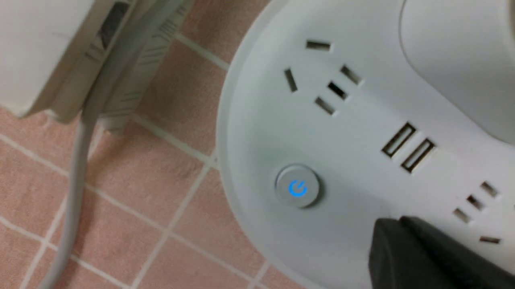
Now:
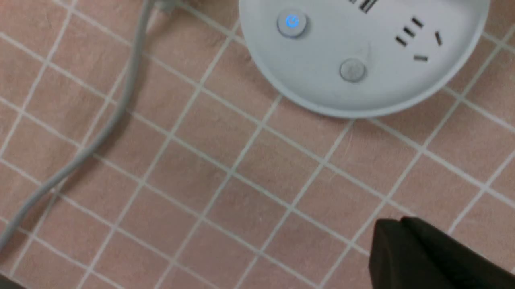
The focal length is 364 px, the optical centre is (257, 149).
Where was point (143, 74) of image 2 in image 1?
[88, 213]
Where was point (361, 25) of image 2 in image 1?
[403, 190]
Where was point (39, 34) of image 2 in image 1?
out of view
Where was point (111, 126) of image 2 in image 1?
[49, 278]
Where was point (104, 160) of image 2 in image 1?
out of view
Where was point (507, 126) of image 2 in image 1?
out of view
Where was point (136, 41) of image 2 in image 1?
[75, 175]
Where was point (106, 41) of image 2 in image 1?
[34, 171]
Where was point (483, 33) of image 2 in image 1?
out of view
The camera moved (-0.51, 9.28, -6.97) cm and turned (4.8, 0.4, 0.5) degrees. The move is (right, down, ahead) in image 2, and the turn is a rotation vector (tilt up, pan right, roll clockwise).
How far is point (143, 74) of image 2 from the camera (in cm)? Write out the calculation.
In image 1: (88, 213)
Lens distortion: small
Corrected for the turn = (88, 213) rotated by (-4.8, -0.4, -0.5) degrees = (82, 247)
Disparity in y = 247 - 74 = 173 px
Pixels from centre = 247 - 149 = 98 px
Depth = (focal length × move down - pixels from centre × move ahead) / disparity = (364 × 9.28 - 98 × (-6.97)) / 173 = (3377.92 - (-683.06)) / 173 = 4060.98 / 173 = 23.5 cm
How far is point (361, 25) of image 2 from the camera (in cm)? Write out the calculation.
In image 1: (403, 190)
Lens distortion: small
Corrected for the turn = (403, 190) rotated by (-4.8, -0.4, -0.5) degrees = (402, 220)
Disparity in y = 220 - 25 = 195 px
Pixels from centre = 220 - 149 = 71 px
Depth = (focal length × move down - pixels from centre × move ahead) / disparity = (364 × 9.28 - 71 × (-6.97)) / 195 = (3377.92 - (-494.87)) / 195 = 3872.79 / 195 = 19.9 cm
